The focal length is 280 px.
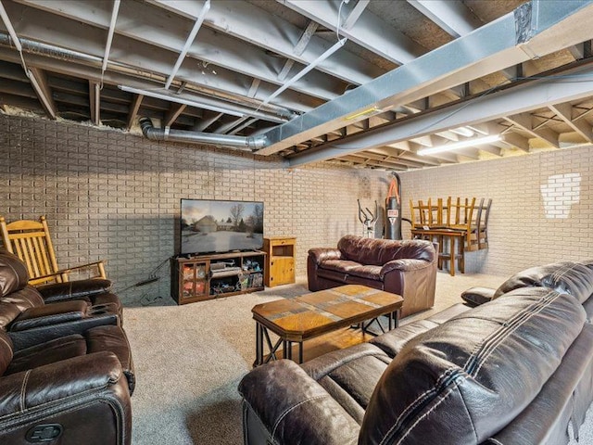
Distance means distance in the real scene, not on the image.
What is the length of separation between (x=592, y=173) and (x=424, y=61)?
4559 millimetres

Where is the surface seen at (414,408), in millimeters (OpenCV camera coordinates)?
(248, 390, 590)

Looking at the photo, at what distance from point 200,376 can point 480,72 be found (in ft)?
9.96

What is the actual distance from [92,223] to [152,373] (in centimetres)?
247

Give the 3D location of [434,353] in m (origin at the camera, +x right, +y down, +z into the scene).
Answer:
(0.31, 0.30, 0.63)

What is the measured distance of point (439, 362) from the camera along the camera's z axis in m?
0.59

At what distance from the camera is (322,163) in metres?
6.01

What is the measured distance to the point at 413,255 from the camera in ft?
12.5

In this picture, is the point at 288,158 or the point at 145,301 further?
the point at 288,158

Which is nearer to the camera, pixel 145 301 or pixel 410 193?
pixel 145 301

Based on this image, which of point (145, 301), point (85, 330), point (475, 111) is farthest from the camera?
point (145, 301)

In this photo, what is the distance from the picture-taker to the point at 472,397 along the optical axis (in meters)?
0.55

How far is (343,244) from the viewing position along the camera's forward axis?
4828 millimetres

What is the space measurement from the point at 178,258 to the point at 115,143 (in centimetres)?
179

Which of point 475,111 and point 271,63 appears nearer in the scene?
point 271,63

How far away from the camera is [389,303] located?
8.02 feet

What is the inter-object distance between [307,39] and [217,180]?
119 inches

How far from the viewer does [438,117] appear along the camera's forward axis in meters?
3.21

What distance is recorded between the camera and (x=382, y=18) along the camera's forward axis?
201cm

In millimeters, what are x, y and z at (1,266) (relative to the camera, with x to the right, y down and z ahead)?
(-2154, 321, 2051)

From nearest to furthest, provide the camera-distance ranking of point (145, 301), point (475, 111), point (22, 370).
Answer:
1. point (22, 370)
2. point (475, 111)
3. point (145, 301)

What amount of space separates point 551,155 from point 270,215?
509 centimetres

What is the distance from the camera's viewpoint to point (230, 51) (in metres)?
2.28
